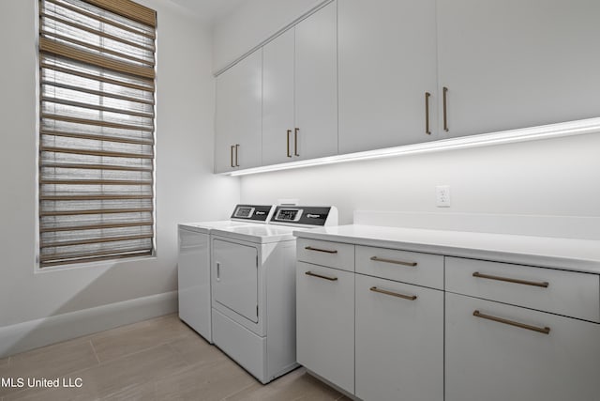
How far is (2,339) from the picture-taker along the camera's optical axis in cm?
200

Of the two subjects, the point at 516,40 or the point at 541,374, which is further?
the point at 516,40

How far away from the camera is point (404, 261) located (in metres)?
1.24

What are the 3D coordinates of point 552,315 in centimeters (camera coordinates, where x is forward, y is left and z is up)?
(91, -78, -35)

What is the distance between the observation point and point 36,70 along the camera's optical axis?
7.05ft

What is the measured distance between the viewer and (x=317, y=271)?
5.22ft

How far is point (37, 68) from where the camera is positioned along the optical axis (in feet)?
7.12

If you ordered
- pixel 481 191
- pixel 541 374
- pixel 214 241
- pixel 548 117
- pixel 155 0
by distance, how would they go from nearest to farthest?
pixel 541 374
pixel 548 117
pixel 481 191
pixel 214 241
pixel 155 0

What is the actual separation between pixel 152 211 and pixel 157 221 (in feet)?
0.33

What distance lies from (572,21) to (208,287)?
2379 mm

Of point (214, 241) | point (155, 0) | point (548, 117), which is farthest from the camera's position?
point (155, 0)

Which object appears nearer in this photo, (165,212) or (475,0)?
(475,0)

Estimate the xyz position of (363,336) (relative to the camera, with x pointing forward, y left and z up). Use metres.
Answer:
(1.39, -0.30, -0.64)

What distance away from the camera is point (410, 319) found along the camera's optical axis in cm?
122

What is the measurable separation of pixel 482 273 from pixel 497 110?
687 mm

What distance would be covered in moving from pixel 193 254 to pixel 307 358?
1.23m

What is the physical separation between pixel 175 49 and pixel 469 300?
3.12m

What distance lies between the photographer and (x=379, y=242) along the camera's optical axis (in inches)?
51.6

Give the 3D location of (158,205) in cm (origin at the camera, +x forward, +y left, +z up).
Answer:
(274, 131, -4)

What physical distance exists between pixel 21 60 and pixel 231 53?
155 cm

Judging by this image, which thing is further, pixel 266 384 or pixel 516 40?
pixel 266 384

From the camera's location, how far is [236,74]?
109 inches

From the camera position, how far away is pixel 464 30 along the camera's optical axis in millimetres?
1313
